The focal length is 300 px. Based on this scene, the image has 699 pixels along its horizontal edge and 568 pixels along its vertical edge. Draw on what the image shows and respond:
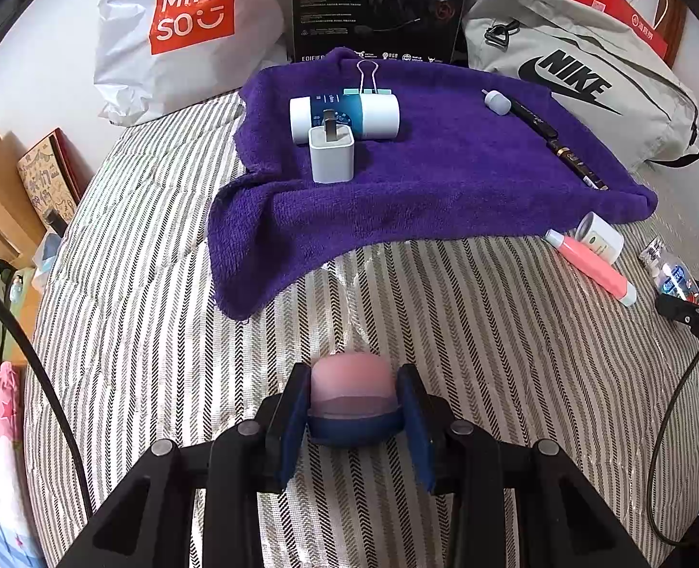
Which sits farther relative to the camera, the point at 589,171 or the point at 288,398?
the point at 589,171

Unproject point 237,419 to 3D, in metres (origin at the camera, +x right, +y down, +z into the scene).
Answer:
(-0.050, 0.059, 0.114)

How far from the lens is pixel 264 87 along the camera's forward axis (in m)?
0.208

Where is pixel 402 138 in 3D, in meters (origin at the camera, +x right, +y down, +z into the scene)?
(0.041, -0.113, 0.207)

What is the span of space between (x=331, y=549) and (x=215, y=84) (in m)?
0.397

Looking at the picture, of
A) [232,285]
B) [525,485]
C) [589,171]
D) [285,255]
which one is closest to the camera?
[525,485]

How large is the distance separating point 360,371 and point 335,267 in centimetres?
6.3

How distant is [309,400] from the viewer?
104mm

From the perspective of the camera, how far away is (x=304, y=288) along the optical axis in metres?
0.147

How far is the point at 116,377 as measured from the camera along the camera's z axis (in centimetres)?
11.9

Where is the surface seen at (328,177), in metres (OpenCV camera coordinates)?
(-0.013, -0.066, 0.175)

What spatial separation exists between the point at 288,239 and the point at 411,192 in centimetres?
6.3

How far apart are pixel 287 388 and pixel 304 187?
9.7 centimetres

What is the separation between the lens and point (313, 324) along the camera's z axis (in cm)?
13.8

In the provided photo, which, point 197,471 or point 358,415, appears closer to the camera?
point 197,471

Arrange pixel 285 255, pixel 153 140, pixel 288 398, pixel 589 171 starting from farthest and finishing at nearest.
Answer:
1. pixel 153 140
2. pixel 589 171
3. pixel 285 255
4. pixel 288 398

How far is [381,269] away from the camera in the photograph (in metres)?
0.154

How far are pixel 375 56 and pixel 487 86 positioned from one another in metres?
0.149

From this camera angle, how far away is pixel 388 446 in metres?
0.109

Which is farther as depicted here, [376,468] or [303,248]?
[303,248]

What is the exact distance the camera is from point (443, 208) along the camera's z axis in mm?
143

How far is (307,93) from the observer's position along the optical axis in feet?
0.774

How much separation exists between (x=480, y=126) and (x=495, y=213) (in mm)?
144
